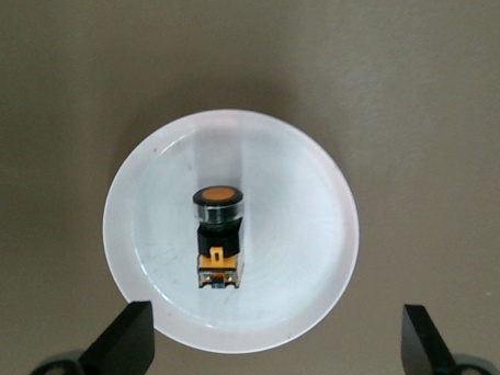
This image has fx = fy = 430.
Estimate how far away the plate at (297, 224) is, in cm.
31.7
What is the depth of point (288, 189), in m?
0.32
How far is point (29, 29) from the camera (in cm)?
29.7
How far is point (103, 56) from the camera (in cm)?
30.2
